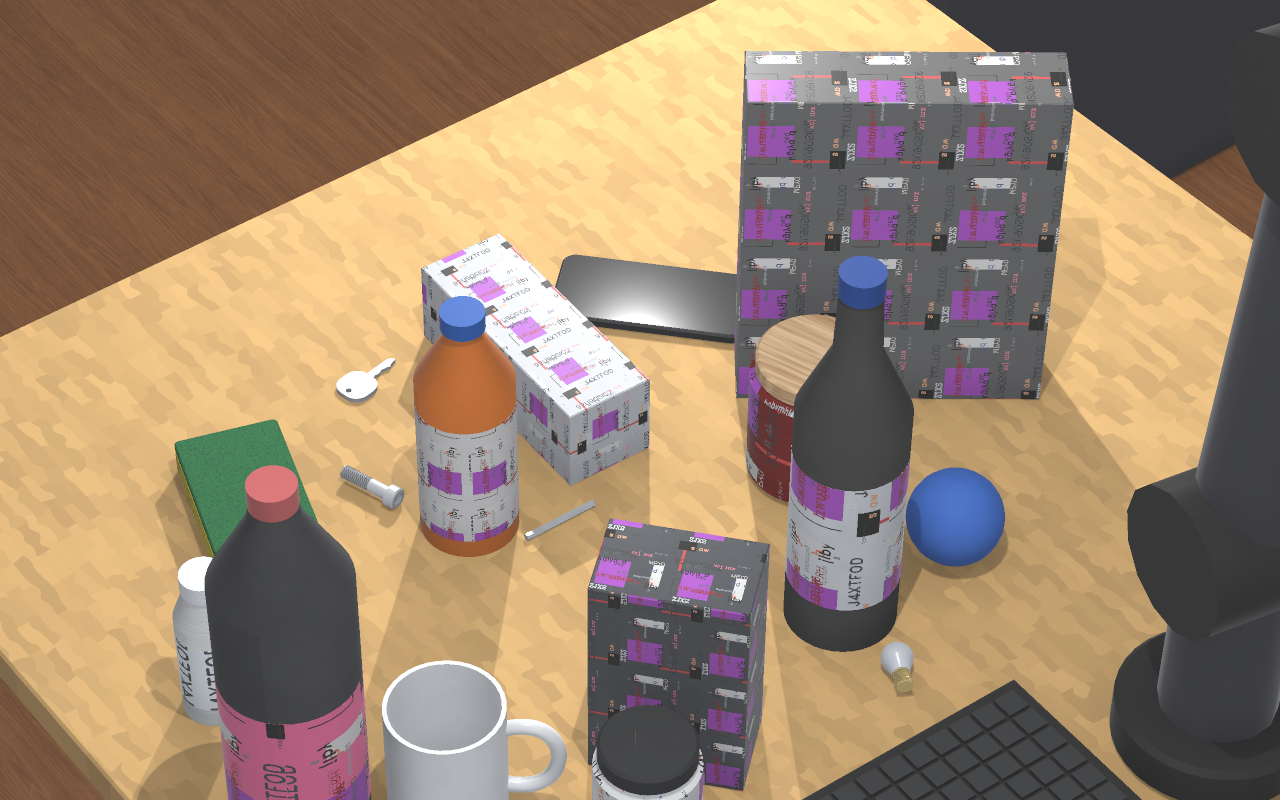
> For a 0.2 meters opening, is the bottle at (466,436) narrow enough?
yes
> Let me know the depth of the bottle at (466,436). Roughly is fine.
approx. 2.3 meters
